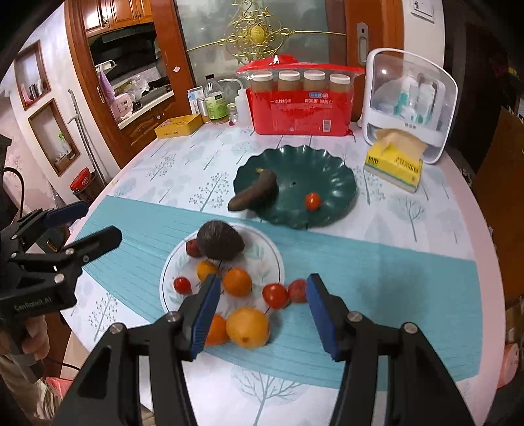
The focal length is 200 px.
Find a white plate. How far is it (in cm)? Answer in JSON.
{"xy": [273, 249], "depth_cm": 31.4}
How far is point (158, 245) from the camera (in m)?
0.347
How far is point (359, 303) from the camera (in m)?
0.240
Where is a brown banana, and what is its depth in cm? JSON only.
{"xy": [254, 191], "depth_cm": 33.2}
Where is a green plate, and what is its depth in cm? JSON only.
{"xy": [331, 170], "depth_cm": 40.1}
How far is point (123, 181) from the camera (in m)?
0.525
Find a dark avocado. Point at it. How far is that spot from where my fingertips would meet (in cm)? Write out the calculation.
Where the fingertips would meet: pixel (264, 280), depth ~ 12.9 cm
Dark avocado: pixel (221, 240), depth ~ 28.0 cm
Forward = object depth - fingertip depth = 28.0 - 12.9 = 15.1 cm
Right of the fingertips ~ -6.0 cm
Down from the fingertips ~ -1.5 cm
Total distance = sqrt(forward**2 + right**2 + down**2) = sqrt(15.1**2 + (-6.0)**2 + (-1.5)**2) = 16.3 cm
